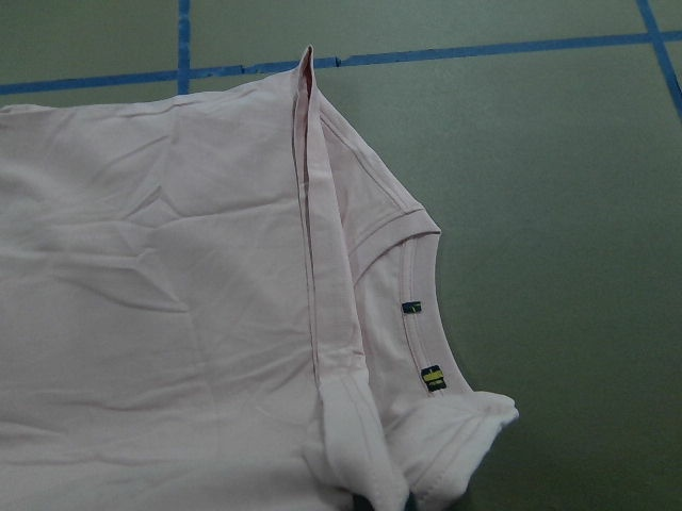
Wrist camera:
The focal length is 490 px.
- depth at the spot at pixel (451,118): 384 millimeters.
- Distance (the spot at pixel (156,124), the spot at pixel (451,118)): 230 millimeters.
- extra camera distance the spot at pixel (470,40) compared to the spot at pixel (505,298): 75 millimeters.
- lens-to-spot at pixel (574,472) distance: 297 millimeters.
